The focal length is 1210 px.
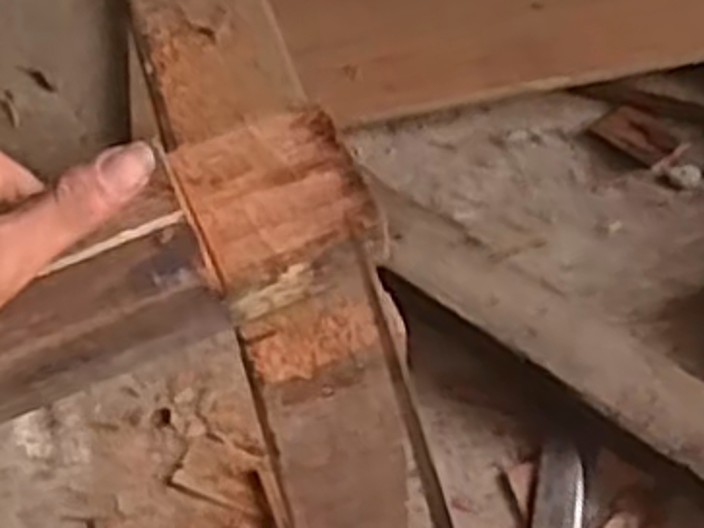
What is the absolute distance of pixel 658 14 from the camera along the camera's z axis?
91.2 cm

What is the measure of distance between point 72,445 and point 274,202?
446mm

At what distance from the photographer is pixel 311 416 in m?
0.47

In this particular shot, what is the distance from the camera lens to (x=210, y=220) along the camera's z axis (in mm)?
433

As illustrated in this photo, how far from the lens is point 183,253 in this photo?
1.385 feet

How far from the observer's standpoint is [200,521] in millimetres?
787

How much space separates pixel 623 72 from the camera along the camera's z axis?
2.965 feet

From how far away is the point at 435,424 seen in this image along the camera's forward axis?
806 mm

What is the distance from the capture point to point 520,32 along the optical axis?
3.046 ft

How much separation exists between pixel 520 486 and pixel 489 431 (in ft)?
0.14

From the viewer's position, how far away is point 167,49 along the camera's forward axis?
1.706 ft

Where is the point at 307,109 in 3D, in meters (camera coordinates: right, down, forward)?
(-0.017, -0.058, 0.456)

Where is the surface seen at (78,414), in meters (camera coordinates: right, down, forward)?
(-0.189, 0.104, 0.840)

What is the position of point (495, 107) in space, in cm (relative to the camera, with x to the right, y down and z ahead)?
(11.2, -12.2, 94.9)
